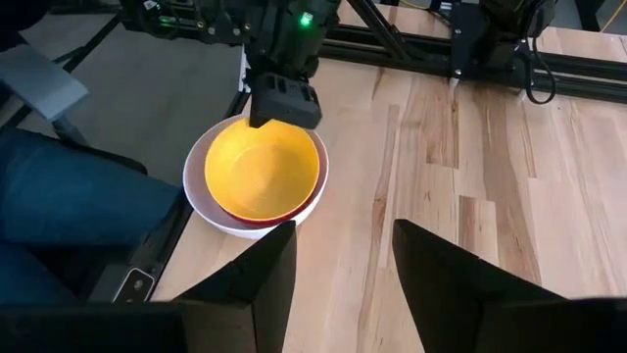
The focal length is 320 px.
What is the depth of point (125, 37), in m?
1.799
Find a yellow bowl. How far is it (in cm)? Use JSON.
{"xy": [262, 162], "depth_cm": 40.0}
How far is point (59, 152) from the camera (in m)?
0.642
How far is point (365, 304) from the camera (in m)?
0.331
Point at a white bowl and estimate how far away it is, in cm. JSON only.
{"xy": [231, 226], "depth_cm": 32.0}
